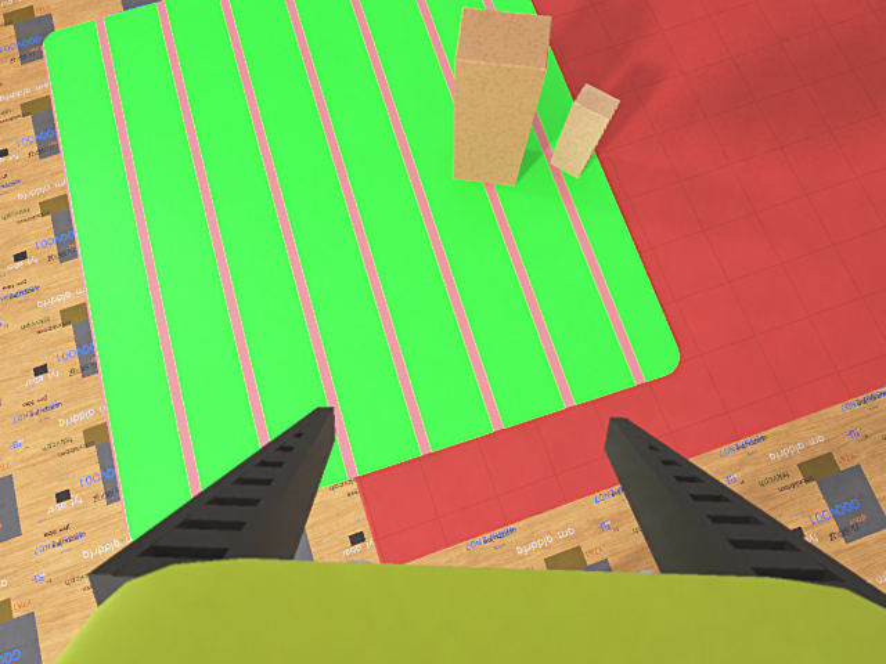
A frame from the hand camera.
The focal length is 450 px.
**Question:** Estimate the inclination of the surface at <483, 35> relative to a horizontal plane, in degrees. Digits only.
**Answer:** 0

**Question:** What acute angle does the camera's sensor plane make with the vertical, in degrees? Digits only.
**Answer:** 79

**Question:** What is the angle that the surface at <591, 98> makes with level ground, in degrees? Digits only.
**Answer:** 0

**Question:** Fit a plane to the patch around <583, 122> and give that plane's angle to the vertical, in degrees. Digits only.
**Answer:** 0

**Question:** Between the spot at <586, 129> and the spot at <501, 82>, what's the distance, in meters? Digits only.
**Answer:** 0.079

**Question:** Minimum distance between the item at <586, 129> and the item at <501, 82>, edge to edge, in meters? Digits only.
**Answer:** 0.024

